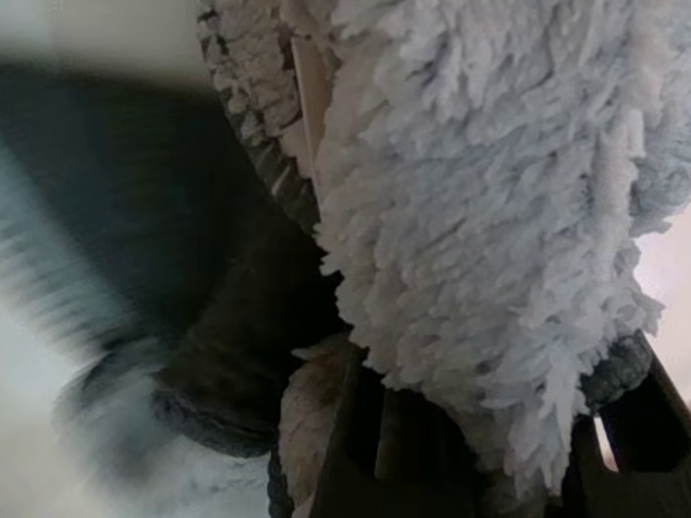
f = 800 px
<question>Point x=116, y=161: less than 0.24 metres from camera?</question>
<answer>Yes.</answer>
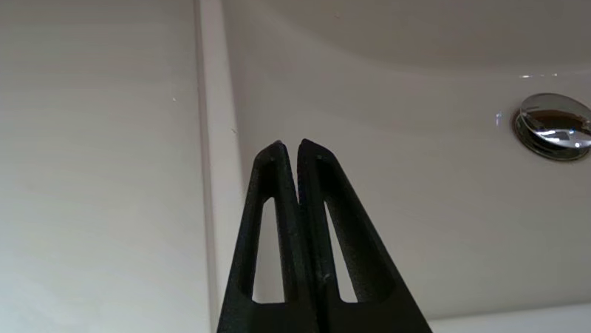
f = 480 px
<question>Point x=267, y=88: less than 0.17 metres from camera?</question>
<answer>No.</answer>
